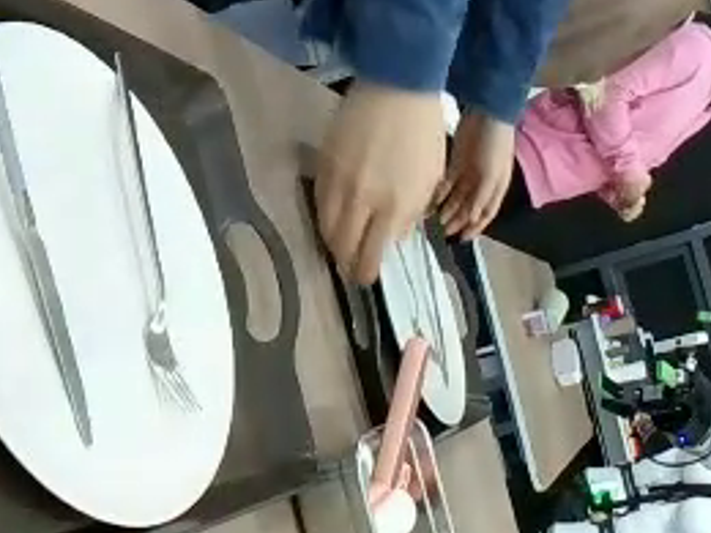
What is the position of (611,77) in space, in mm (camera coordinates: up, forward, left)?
(422, 2141, -568)

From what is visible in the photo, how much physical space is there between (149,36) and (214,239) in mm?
148

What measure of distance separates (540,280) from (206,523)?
2.482 meters

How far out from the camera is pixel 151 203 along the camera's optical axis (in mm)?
559

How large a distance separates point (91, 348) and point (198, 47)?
330 millimetres

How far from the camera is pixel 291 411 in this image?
678 millimetres

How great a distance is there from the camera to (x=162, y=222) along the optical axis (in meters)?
0.566

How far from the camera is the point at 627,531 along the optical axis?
213.8 centimetres

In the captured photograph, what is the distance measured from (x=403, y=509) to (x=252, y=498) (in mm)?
188

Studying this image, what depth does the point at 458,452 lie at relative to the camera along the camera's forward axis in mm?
1092

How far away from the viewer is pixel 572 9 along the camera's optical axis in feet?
6.792

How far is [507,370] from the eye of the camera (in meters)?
2.153

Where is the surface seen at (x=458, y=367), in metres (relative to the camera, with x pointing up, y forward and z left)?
(-0.116, 1.131, -0.117)

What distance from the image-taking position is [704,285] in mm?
4979

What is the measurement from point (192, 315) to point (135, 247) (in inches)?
2.18

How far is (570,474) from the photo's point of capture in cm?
256.9

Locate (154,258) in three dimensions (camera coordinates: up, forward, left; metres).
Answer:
(0.005, 0.545, 0.112)
